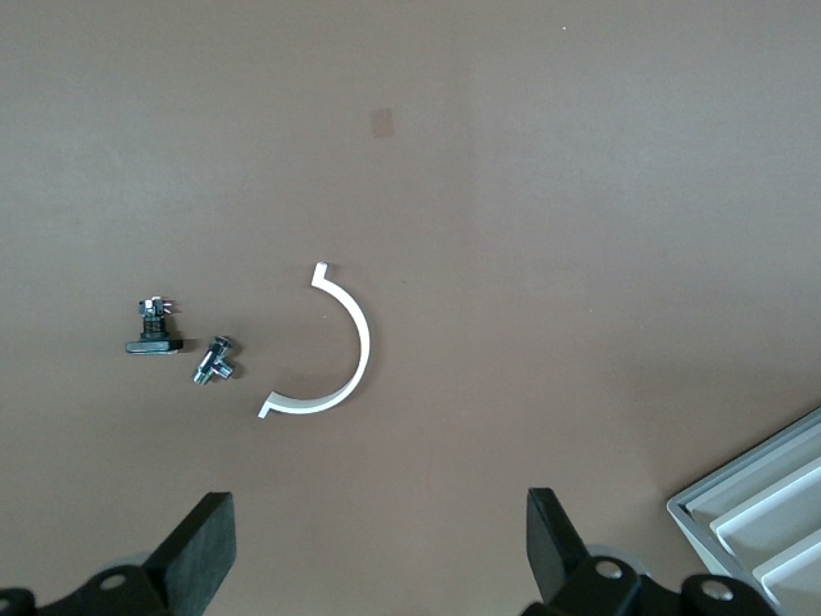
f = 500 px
How far should the hand move laterally to line up with the white curved strip at (280, 403)?
Answer: 5.8 in left
How much approach distance remains between the fingertips and the white curved strip at (280, 403)?
Answer: 16.2 in
